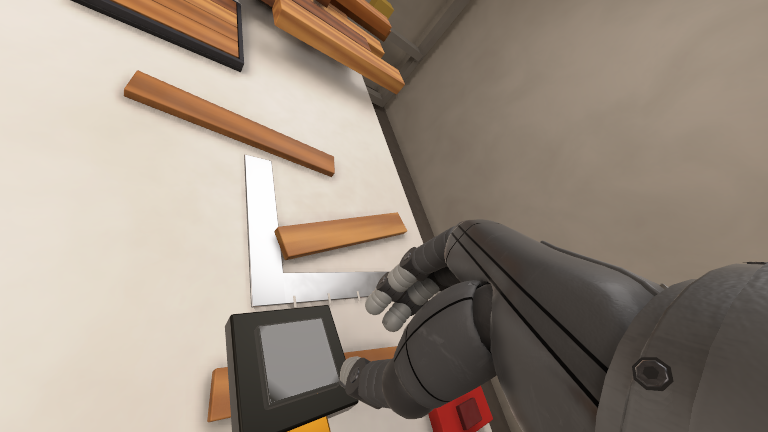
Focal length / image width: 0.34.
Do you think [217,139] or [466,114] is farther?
[466,114]

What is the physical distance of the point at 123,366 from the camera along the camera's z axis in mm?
282

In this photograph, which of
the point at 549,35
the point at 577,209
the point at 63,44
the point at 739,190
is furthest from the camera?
the point at 549,35

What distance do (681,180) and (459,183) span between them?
113.5 centimetres

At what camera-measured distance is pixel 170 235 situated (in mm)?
369

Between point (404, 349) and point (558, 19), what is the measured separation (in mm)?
2282

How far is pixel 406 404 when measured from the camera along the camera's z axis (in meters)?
0.083

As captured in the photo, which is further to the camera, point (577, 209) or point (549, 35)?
point (549, 35)

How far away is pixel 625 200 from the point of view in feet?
4.448

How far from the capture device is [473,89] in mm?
2088

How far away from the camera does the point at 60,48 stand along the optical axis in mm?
407

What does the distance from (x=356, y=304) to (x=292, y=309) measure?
0.268 meters

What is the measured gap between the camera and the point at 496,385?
1.703 meters

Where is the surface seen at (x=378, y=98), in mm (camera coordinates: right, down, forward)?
(-52, -1104, 2627)

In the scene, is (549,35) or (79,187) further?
(549,35)

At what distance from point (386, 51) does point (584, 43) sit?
5.396ft

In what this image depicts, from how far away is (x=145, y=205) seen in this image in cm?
36.9

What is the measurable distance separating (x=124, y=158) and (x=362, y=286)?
1.321 feet

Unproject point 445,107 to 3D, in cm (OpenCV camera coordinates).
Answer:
(49.9, -88.1, 226.9)

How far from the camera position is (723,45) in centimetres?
117.9

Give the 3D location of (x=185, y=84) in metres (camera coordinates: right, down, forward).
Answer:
(-0.364, -0.241, 0.513)

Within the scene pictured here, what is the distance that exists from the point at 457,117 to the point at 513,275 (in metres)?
2.302

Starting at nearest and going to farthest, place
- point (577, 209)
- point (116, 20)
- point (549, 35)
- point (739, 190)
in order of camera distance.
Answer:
1. point (116, 20)
2. point (739, 190)
3. point (577, 209)
4. point (549, 35)
